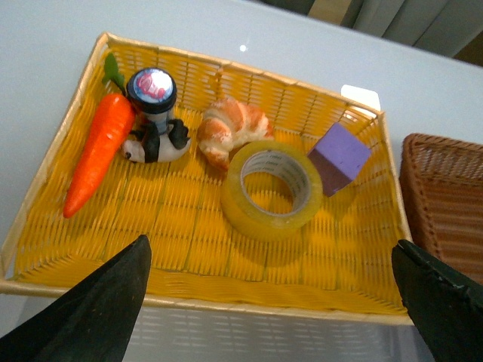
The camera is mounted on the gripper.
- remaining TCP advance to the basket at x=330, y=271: 6.7 inches
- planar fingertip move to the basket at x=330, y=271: right by 3.7 inches, down by 7.5 inches
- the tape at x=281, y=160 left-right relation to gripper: right
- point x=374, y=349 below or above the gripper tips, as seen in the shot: below
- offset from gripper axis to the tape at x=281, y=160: right by 1.5 inches, down by 3.2 inches
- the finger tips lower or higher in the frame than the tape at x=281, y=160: lower
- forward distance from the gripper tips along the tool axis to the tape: 9.5 inches
